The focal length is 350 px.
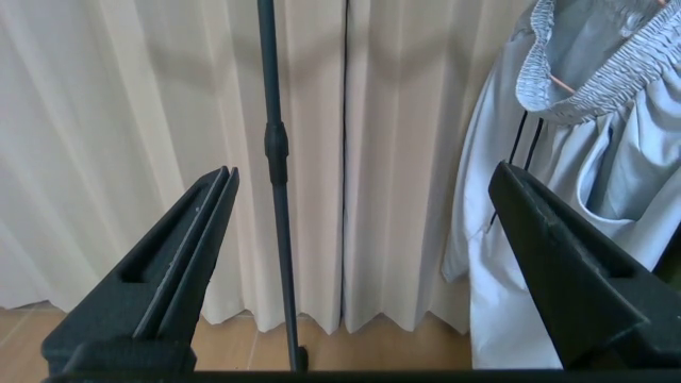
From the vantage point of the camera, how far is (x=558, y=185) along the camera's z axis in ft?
1.39

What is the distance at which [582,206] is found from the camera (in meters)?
0.38

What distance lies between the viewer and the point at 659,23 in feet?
0.95

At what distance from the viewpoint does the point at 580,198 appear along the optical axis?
0.39 m

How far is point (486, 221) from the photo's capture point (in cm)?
63.8
